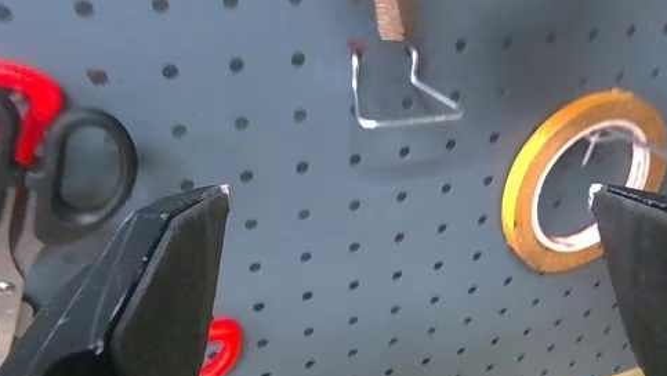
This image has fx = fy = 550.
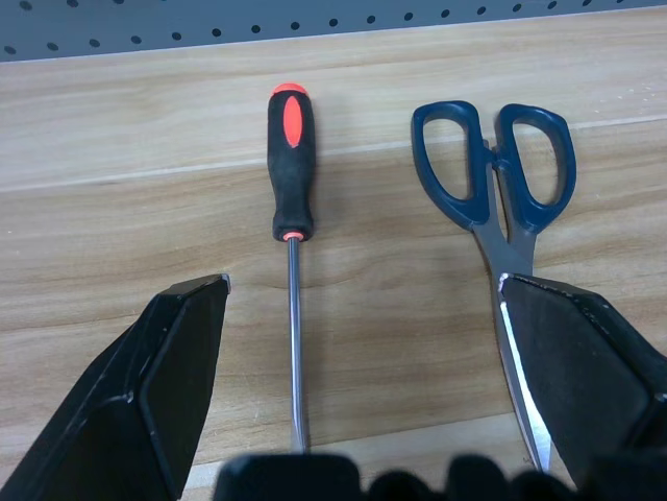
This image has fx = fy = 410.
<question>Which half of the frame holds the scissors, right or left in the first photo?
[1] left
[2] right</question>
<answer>[1]</answer>
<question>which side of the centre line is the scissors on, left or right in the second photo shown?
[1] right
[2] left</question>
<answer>[1]</answer>
